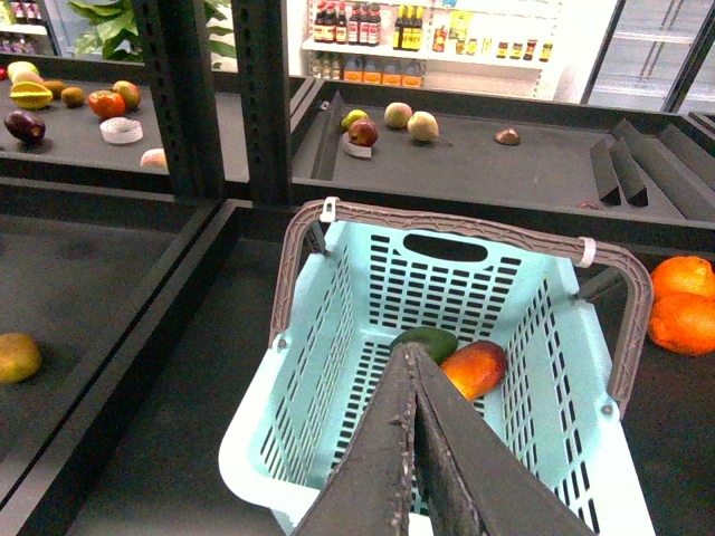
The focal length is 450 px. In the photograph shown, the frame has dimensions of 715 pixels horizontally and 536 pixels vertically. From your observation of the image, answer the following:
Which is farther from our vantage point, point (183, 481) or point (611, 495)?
point (183, 481)

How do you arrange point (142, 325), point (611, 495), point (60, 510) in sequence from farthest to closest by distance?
point (142, 325) > point (60, 510) > point (611, 495)

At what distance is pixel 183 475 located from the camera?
0.49 m

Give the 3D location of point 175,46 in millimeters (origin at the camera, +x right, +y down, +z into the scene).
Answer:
(-283, -356, 690)

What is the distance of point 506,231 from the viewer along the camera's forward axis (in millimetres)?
361

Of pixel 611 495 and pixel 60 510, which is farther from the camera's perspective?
pixel 60 510

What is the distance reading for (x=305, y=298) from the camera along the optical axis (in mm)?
434

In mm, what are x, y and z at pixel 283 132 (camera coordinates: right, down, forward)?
(-126, -242, 760)

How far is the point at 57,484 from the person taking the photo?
421 millimetres

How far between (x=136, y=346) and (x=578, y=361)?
0.50 metres

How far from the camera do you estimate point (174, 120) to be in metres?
0.74

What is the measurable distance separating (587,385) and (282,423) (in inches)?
10.29

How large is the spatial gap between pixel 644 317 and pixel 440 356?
0.935 feet

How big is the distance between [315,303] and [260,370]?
107 mm

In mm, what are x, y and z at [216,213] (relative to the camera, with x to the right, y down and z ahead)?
(-262, -112, 828)

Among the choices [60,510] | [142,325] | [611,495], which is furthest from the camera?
[142,325]

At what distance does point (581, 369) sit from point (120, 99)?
1386 millimetres

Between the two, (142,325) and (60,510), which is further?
(142,325)

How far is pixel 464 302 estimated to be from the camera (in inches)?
23.16

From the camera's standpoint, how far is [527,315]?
55.7cm

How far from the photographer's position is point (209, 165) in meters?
0.81

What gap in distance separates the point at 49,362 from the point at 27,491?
238mm

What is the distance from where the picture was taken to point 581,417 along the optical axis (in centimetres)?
36.7
